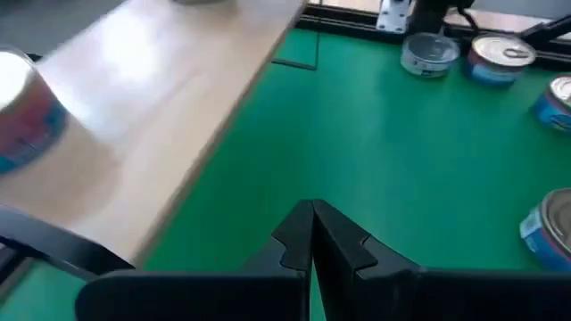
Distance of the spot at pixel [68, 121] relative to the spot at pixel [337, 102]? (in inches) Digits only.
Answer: 13.3
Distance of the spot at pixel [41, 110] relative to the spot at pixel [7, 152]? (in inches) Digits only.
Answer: 1.3
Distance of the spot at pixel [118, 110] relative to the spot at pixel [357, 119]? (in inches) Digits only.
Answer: 12.0
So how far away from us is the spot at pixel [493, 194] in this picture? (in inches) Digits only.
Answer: 13.4
